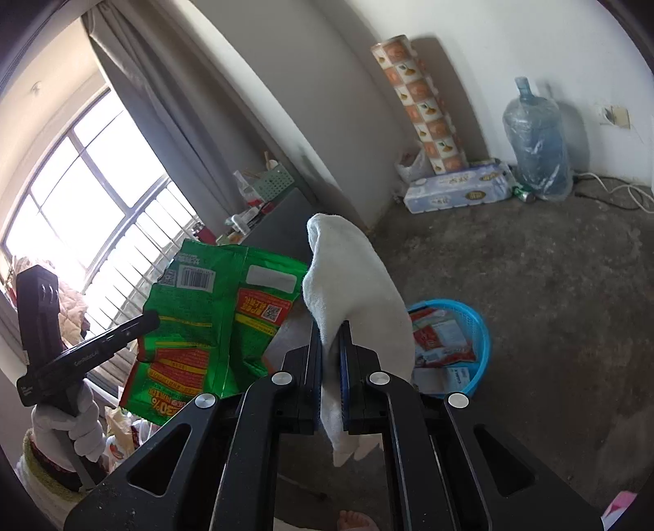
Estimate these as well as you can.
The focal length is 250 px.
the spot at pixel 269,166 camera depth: 109.9 centimeters
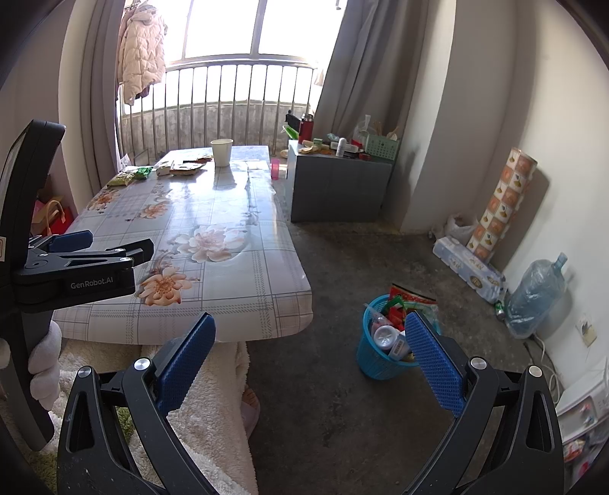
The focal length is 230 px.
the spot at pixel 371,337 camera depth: 58.3 centimeters
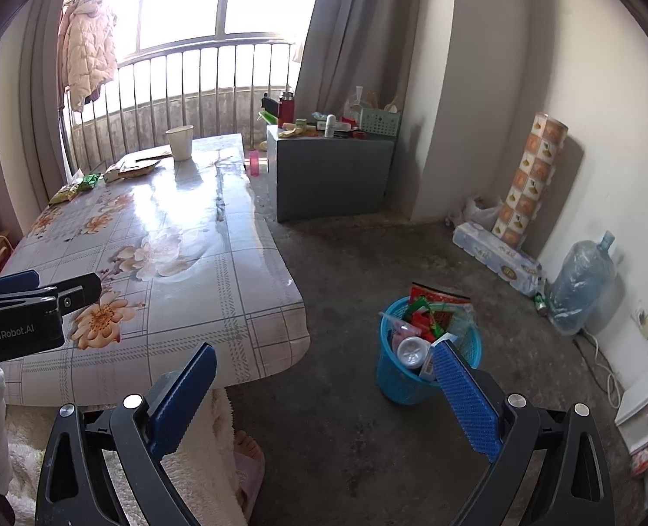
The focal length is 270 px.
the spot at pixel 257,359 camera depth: 21.8 centimeters
